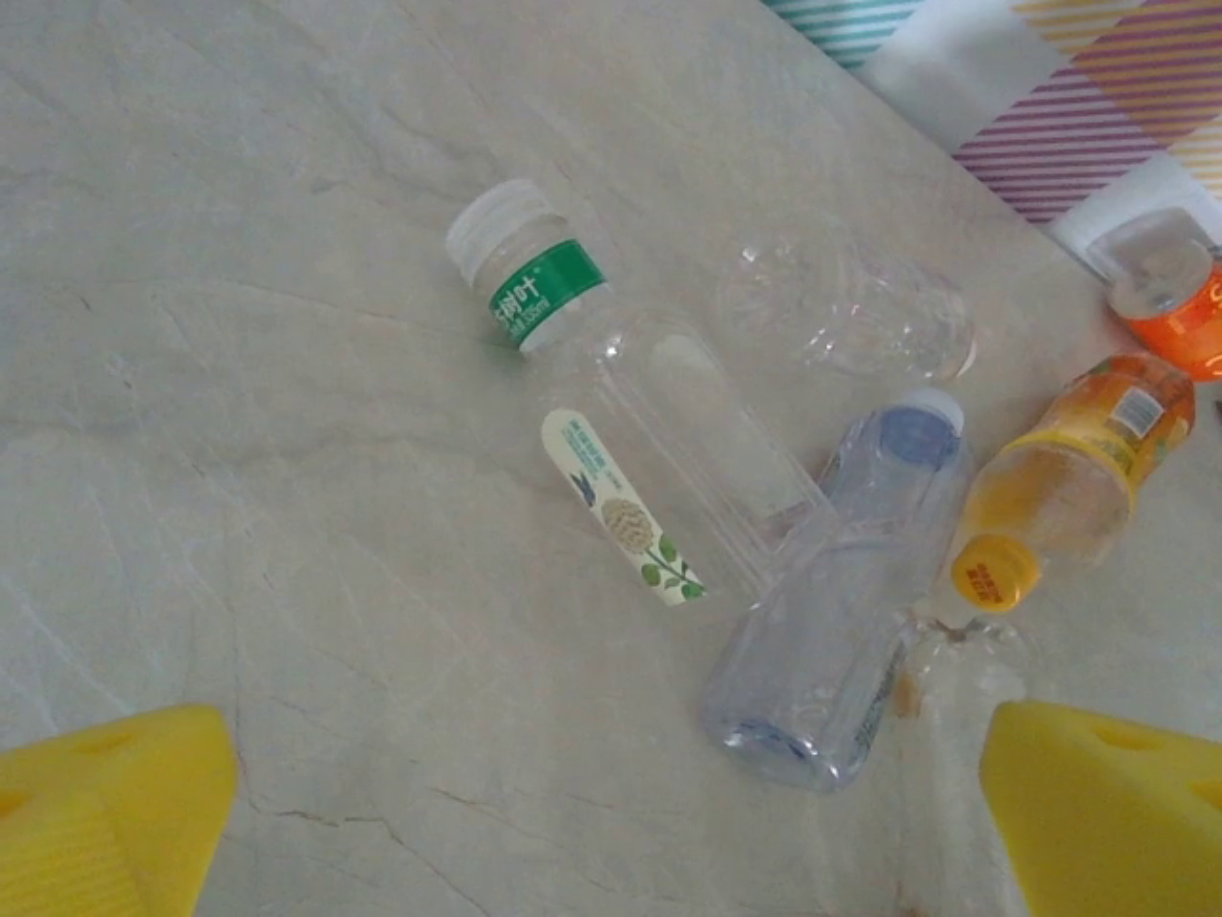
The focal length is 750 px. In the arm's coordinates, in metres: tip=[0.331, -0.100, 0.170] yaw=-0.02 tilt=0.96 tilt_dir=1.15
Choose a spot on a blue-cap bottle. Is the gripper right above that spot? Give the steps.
Blue-cap bottle: at (839, 593)
Where the gripper would land: (346, 765)
Gap right in the picture ≈ 0.147 m
Gap up in the picture ≈ 0.054 m
Picture right, in the arm's axes = (cos(yaw), sin(yaw)) = (cos(-0.02), sin(-0.02)) = (1.000, -0.020)
Picture up, in the arm's axes = (-sin(yaw), cos(yaw)) = (0.020, 1.000)
Move = gap right * picture right + gap up * picture up = 0.147 * (1.000, -0.020) + 0.054 * (0.020, 1.000) = (0.148, 0.051) m
New position = tip + move = (0.331, -0.100) + (0.148, 0.051) = (0.479, -0.049) m
Distance to move = sqrt(0.148^2 + 0.051^2) = 0.157 m
Lined up (within 0.02 m)? 0.157 >= 0.02, so no
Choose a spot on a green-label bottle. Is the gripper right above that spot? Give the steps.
Green-label bottle: at (611, 411)
Where the gripper would land: (346, 765)
Gap right in the picture ≈ 0.056 m
Gap up in the picture ≈ 0.101 m
Picture right, in the arm's axes = (cos(yaw), sin(yaw)) = (cos(-0.02), sin(-0.02)) = (1.000, -0.020)
Picture up, in the arm's axes = (-sin(yaw), cos(yaw)) = (0.020, 1.000)
Move = gap right * picture right + gap up * picture up = 0.056 * (1.000, -0.020) + 0.101 * (0.020, 1.000) = (0.058, 0.100) m
New position = tip + move = (0.331, -0.100) + (0.058, 0.100) = (0.389, 0.000) m
Distance to move = sqrt(0.058^2 + 0.100^2) = 0.116 m
Lined up (within 0.02 m)? 0.116 >= 0.02, so no
